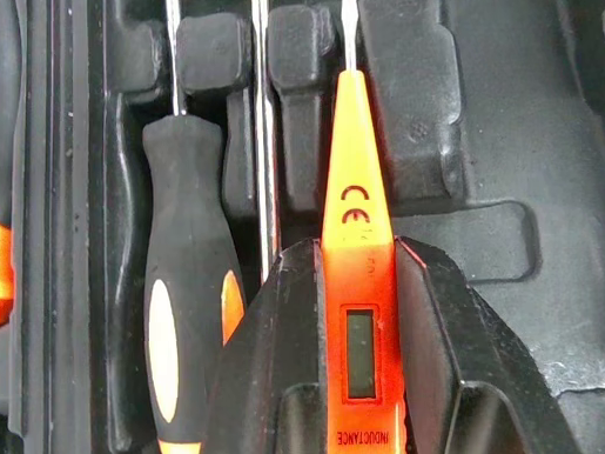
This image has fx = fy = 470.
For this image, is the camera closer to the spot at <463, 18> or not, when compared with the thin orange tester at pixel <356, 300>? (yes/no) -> no
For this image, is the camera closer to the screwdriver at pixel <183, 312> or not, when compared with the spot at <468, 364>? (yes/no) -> no
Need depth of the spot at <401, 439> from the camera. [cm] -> The depth is 9.0 cm.
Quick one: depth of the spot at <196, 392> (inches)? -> 4.0 in from the camera.
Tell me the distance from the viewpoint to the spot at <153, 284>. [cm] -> That's 10.6 cm.
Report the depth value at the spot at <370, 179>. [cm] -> Depth: 9.8 cm.
